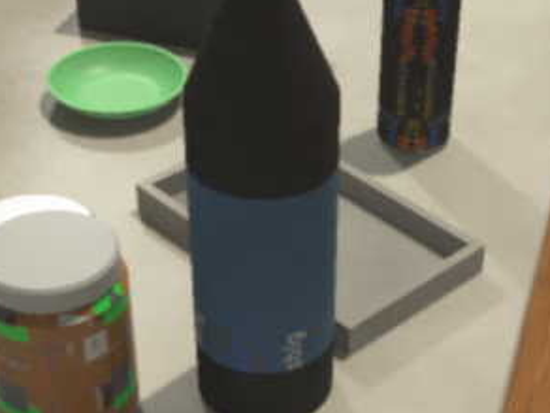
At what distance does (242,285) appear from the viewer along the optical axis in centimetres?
66.5

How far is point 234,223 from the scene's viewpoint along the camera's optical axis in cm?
64.4

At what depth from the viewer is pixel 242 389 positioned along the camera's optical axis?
2.315ft

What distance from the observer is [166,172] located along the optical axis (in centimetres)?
88.5

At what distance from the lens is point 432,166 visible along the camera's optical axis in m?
0.928

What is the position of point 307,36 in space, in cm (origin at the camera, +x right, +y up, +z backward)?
(1.5, 7.8, -61.6)

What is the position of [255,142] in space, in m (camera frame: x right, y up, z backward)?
(-0.009, 0.029, -0.615)

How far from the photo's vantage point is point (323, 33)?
108.7cm

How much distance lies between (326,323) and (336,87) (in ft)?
0.442

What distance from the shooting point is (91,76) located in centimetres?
101.6

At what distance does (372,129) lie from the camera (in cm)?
96.8

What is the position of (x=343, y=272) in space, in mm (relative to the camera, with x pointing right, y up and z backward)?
(43, -41, -826)

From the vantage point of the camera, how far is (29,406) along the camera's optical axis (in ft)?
2.254
